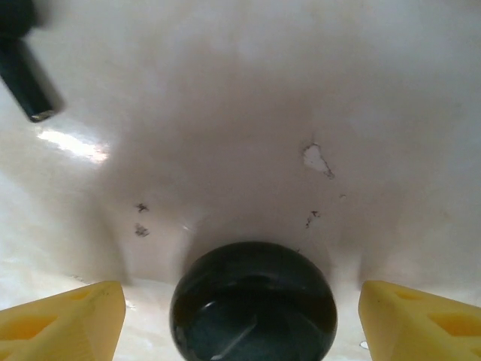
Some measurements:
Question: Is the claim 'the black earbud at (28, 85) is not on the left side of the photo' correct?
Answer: no

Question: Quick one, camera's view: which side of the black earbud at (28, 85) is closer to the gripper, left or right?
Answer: right

